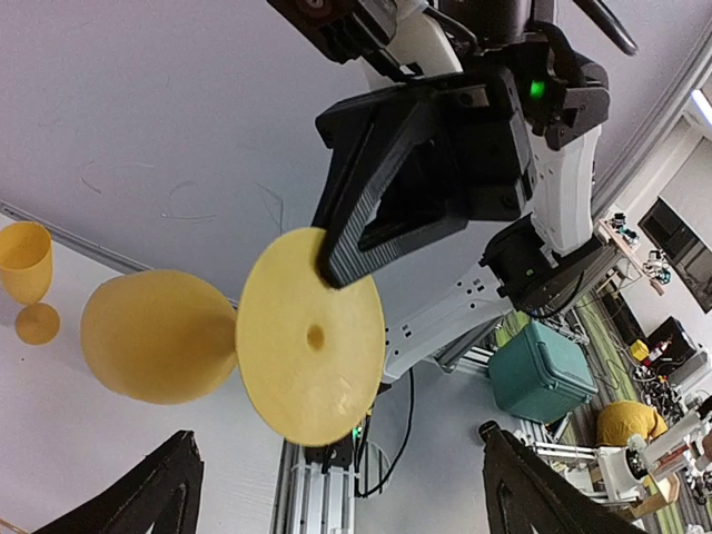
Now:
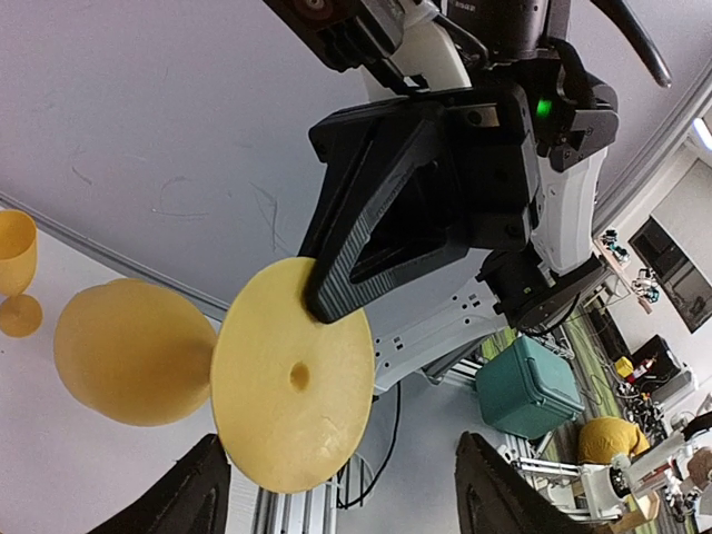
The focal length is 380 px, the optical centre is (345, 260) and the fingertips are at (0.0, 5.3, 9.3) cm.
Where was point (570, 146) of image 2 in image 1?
[564, 124]
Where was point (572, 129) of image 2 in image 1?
[564, 107]
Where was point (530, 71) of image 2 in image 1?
[520, 55]
